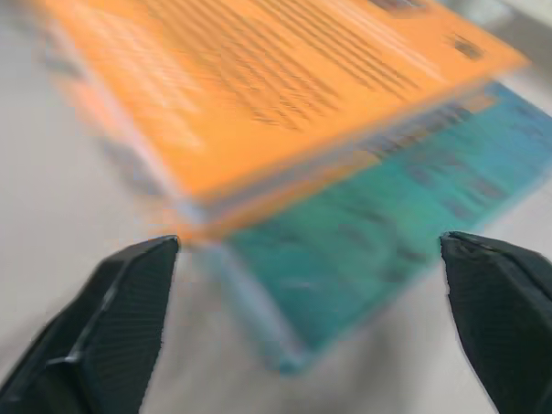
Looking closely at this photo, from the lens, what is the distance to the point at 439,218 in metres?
0.157

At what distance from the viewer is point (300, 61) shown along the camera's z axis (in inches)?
5.95

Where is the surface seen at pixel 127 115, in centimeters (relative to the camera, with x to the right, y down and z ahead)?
(-4.8, -3.0, 11.5)

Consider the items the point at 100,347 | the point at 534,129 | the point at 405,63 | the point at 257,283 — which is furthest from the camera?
the point at 534,129

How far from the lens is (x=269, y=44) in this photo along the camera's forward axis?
154mm

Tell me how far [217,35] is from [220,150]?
6.8cm

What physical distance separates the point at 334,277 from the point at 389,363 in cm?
3.7

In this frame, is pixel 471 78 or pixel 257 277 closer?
pixel 257 277

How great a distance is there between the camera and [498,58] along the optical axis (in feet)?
0.639

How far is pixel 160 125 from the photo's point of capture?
4.50 inches

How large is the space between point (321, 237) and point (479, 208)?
0.288 feet

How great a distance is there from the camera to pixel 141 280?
0.247 ft

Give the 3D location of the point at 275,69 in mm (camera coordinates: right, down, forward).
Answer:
(0, -56, 144)

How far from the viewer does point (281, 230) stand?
0.441ft

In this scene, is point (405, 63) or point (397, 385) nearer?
point (397, 385)

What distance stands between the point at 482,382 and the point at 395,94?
115 mm

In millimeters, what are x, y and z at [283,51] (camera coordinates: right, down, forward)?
(3, -66, 153)

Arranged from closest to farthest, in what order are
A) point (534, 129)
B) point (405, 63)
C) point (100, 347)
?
point (100, 347)
point (405, 63)
point (534, 129)

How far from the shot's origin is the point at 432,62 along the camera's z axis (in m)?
0.178

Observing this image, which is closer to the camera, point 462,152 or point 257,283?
point 257,283

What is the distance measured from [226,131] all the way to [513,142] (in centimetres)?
18.5

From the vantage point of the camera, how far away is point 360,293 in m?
0.124

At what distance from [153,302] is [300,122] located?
7.9 cm
